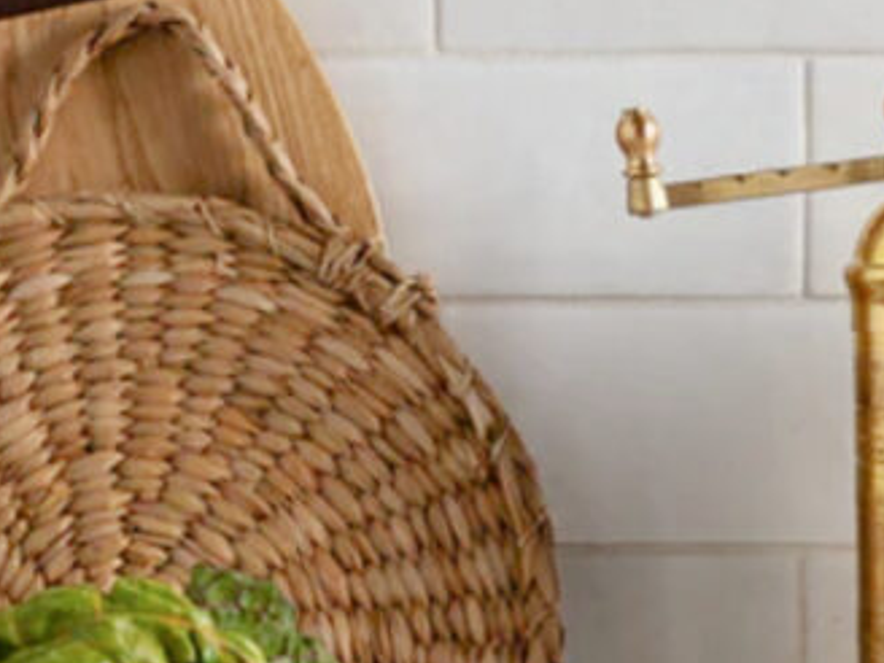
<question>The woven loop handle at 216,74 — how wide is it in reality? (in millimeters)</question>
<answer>94 millimeters</answer>
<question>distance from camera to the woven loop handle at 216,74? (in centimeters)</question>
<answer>134.4 centimeters</answer>
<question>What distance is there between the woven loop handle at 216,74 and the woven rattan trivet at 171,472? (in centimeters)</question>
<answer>11.0 centimeters</answer>
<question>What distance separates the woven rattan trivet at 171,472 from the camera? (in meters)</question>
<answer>1.347 meters</answer>
